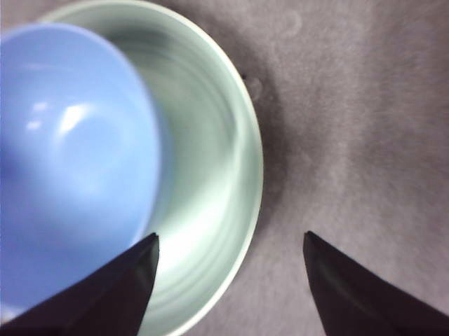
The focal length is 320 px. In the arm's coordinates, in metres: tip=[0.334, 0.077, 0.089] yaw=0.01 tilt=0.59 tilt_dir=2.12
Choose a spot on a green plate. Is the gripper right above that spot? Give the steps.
Green plate: pixel (209, 206)
Spot straight below the gripper: (254, 235)
Error right in the image ≈ -0.031 m
Error up in the image ≈ 0.013 m
Image right, in the arm's axes = (cos(yaw), sin(yaw)) = (cos(0.01), sin(0.01)) = (1.000, 0.010)
Image up, in the arm's axes = (-sin(yaw), cos(yaw)) = (-0.010, 1.000)
Move = error right × image right + error up × image up = -0.031 × (1.000, 0.010) + 0.013 × (-0.010, 1.000) = (-0.031, 0.013) m
Goal = tip + move = (0.334, 0.077) + (-0.031, 0.013) = (0.303, 0.090) m
Length of the move = √((-0.031)² + 0.013²) = 0.034 m
Lined up (within 0.02 m)? 0.034 ≥ 0.02, so no
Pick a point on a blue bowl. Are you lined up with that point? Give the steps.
Blue bowl: pixel (83, 147)
Spot straight below the gripper: (254, 235)
Error right in the image ≈ -0.119 m
Error up in the image ≈ 0.052 m
Image right, in the arm's axes = (cos(yaw), sin(yaw)) = (cos(0.01), sin(0.01)) = (1.000, 0.010)
Image up, in the arm's axes = (-sin(yaw), cos(yaw)) = (-0.010, 1.000)
Move = error right × image right + error up × image up = -0.119 × (1.000, 0.010) + 0.052 × (-0.010, 1.000) = (-0.120, 0.051) m
Goal = tip + move = (0.334, 0.077) + (-0.120, 0.051) = (0.214, 0.128) m
Length of the move = √((-0.120)² + 0.051²) = 0.130 m
Lined up (within 0.02 m)? 0.130 ≥ 0.02, so no
